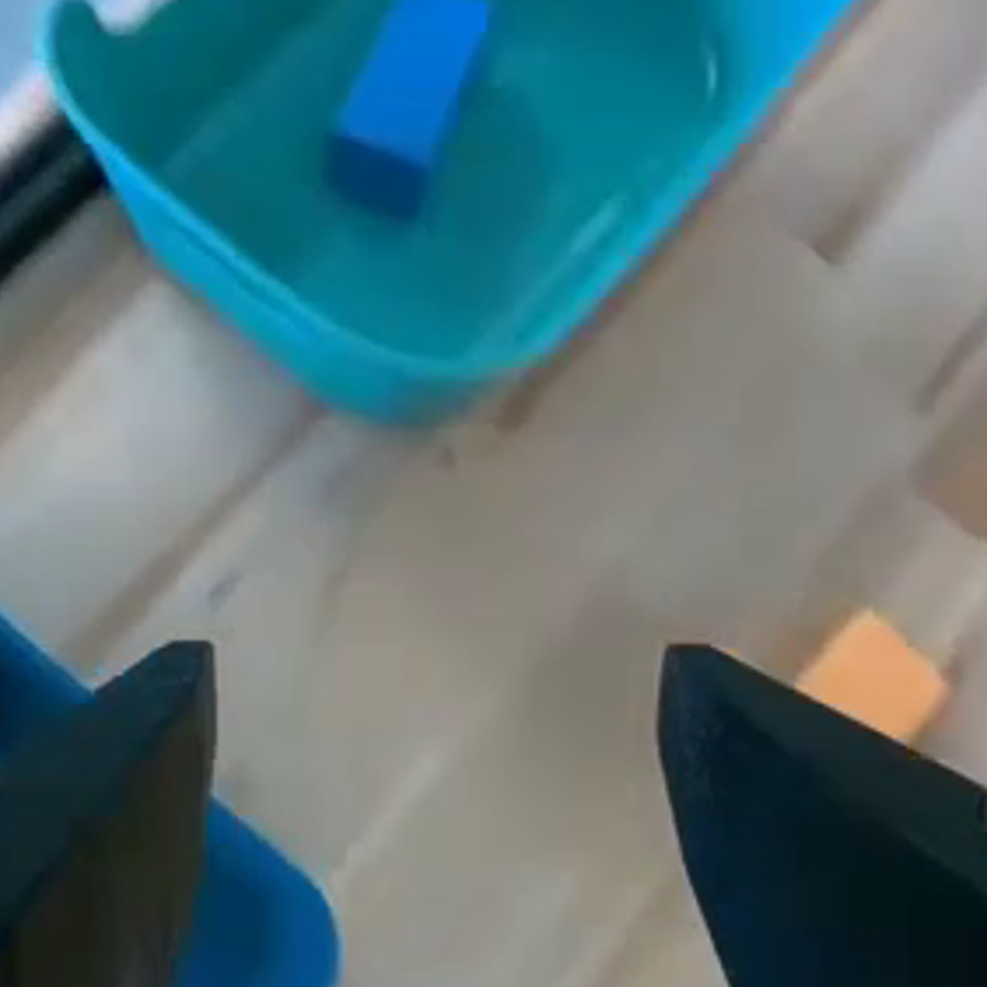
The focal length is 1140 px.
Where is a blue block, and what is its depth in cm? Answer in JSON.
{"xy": [414, 82], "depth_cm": 31.4}
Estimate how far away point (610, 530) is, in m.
0.319
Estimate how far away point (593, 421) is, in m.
0.328
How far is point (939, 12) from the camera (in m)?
0.375
